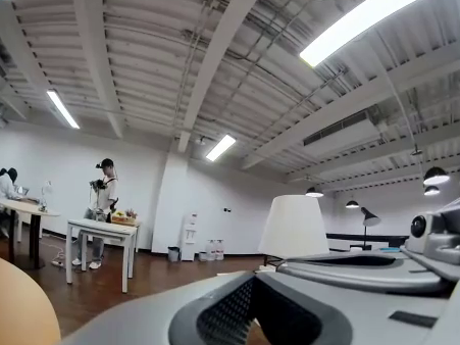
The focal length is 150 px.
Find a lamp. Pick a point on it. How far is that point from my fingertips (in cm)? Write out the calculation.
Where the fingertips would meet: at (259, 265), depth ≈ 11.0 cm
Lamp: at (294, 231), depth ≈ 37.5 cm
Forward = object depth - fingertip depth = 37.5 - 11.0 = 26.5 cm
Right of the fingertips ≈ 10.6 cm
Down from the fingertips ≈ 3.9 cm
Straight-line distance = √(forward² + right² + down²) = √(26.5² + 10.6² + 3.9²) = 28.8 cm
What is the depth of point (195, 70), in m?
1.684
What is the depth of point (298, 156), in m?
3.998
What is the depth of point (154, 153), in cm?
329.9
